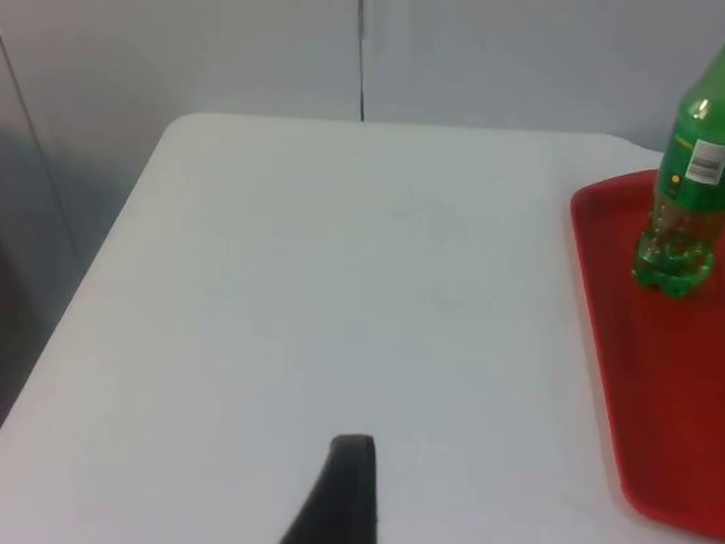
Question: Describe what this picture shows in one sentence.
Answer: A white table with a red tray at its right side holding a green plastic bottle, with pale grey panels behind and a dark gripper tip at the bottom edge.

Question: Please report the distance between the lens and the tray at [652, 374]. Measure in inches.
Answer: 23.5 inches

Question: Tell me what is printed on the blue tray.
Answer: The tray is red, with no visible print.

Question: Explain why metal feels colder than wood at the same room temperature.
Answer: Metal conducts heat away from your skin faster than wood does.

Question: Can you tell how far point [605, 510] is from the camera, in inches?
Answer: 20.3 inches

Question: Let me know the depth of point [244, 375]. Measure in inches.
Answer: 23.6 inches

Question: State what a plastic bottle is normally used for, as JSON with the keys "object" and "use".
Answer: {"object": "plastic bottle", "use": "holding drinks"}

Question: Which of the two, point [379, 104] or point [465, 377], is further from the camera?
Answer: point [379, 104]

